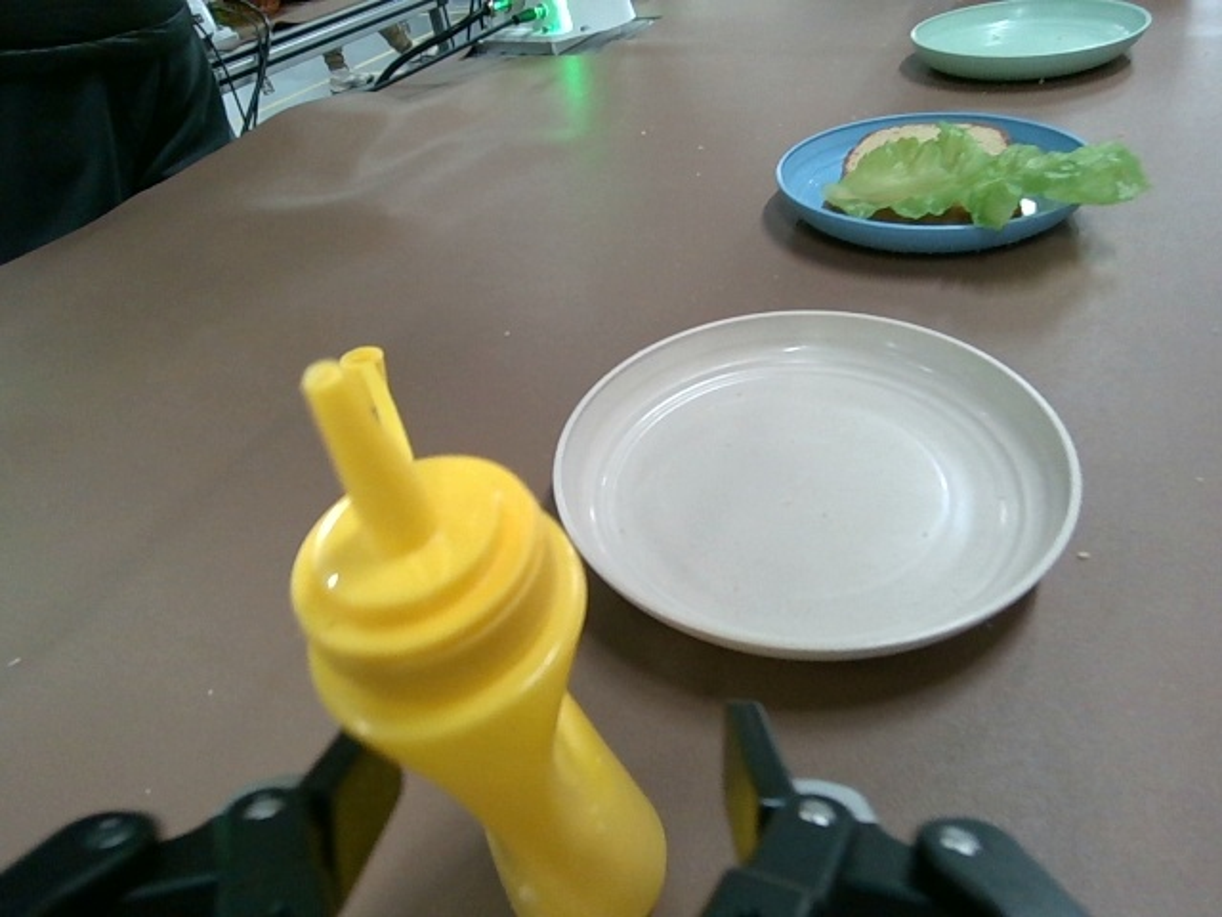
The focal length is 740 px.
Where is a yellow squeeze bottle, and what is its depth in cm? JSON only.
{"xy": [440, 587], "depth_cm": 9.9}
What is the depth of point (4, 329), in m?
0.552
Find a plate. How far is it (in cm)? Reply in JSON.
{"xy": [799, 486], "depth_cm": 30.7}
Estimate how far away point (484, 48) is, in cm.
102.9
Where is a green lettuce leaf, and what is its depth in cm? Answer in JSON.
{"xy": [909, 176], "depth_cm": 44.1}
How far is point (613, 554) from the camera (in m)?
0.278
